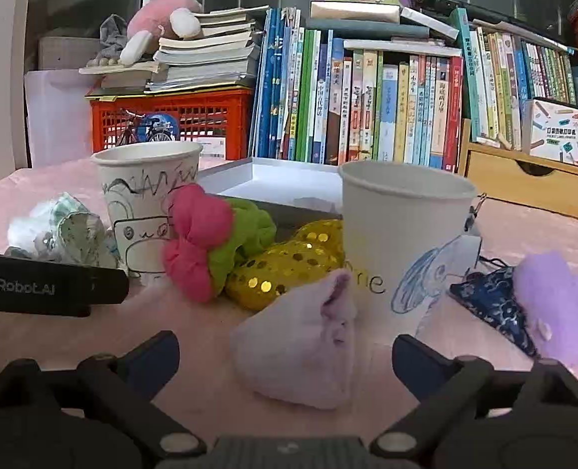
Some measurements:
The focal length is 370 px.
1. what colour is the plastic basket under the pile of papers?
orange-red
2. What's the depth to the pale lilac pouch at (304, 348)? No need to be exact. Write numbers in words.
Thirteen centimetres
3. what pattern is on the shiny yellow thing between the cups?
dots
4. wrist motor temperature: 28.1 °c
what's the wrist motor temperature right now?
28.1 °c
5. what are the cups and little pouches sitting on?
they're on a table with a pink covering.
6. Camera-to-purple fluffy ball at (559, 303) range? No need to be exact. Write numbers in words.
Sixteen centimetres
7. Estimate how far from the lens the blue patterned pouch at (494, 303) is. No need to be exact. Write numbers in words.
Twenty-one centimetres
